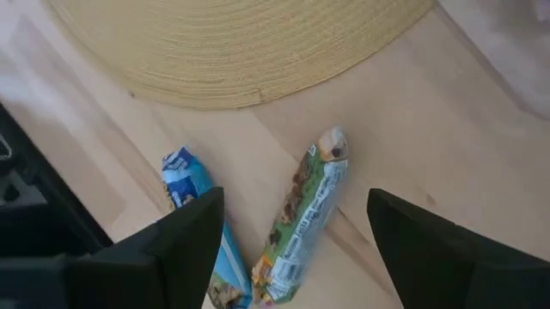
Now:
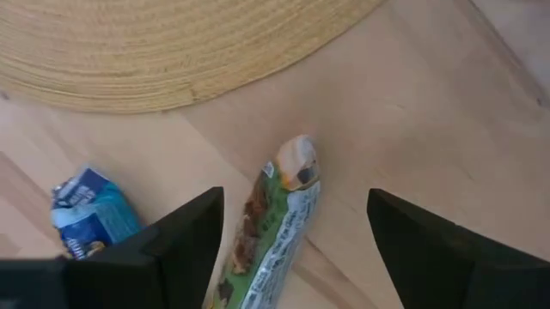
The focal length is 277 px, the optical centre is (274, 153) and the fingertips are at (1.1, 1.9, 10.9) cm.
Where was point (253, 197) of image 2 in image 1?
[300, 171]
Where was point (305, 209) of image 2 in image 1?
[336, 177]
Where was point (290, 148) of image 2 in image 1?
[328, 135]
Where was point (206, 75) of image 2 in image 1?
[271, 83]
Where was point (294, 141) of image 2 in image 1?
[331, 130]
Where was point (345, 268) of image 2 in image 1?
[367, 233]
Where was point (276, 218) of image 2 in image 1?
[315, 183]
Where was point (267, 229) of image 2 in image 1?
[308, 191]
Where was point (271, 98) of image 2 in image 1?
[317, 100]
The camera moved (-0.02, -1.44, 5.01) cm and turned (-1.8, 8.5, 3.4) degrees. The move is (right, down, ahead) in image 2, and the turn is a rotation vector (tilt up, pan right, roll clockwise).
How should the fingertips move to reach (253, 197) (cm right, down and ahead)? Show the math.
Match in image 1: (300, 171)
Lens distortion: small
Without the rotation = (300, 171) rotated by (1.8, -8.5, -3.4) degrees = (260, 162)
Shift in y = 162 - 197 = -35 px
Pixels from centre = 162 - 153 = 9 px
Depth = (focal length × move down - pixels from centre × move ahead) / shift = (277 × (-1.44) - 9 × 5.01) / (-35) = (-398.88 - 45.09) / (-35) = -443.97 / (-35) = 12.7 cm
Right of the camera = (x - centre x) × depth / focal length = (253 - 274) × 12.7 / 277 = -1.0 cm
Down from the camera = (y - centre y) × depth / focal length = (197 - 153) × 12.7 / 277 = 2.0 cm
From the fingertips = (right, down, depth) - fingertips = (-1.0, 2.0, 12.7) - (1.1, 1.9, 10.9) = (-2.1, 0.1, 1.8) cm
Between the fingers? no
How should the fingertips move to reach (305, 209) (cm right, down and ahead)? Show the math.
Match in image 1: (336, 177)
Lens distortion: small
Without the rotation = (336, 177) rotated by (1.8, -8.5, -3.4) degrees = (295, 165)
Shift in y = 165 - 209 = -44 px
Pixels from centre = 165 - 153 = 12 px
Depth = (focal length × move down - pixels from centre × move ahead) / shift = (277 × (-1.44) - 12 × 5.01) / (-44) = (-398.88 - 60.12) / (-44) = -459 / (-44) = 10.4 cm
Right of the camera = (x - centre x) × depth / focal length = (305 - 274) × 10.4 / 277 = 1.2 cm
Down from the camera = (y - centre y) × depth / focal length = (209 - 153) × 10.4 / 277 = 2.1 cm
From the fingertips = (right, down, depth) - fingertips = (1.2, 2.1, 10.4) - (1.1, 1.9, 10.9) = (0.1, 0.2, -0.5) cm
Between the fingers? yes
